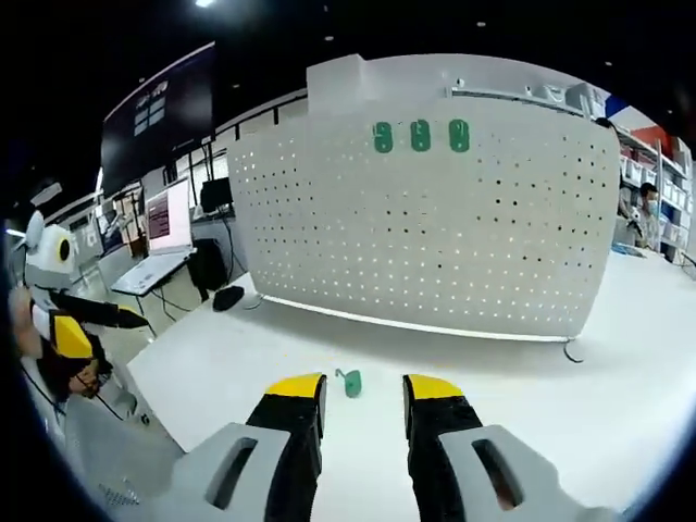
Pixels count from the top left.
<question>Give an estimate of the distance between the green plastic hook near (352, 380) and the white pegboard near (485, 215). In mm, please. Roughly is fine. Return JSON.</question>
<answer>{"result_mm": 290}</answer>
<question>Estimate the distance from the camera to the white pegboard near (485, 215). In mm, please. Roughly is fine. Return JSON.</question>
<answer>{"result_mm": 274}</answer>
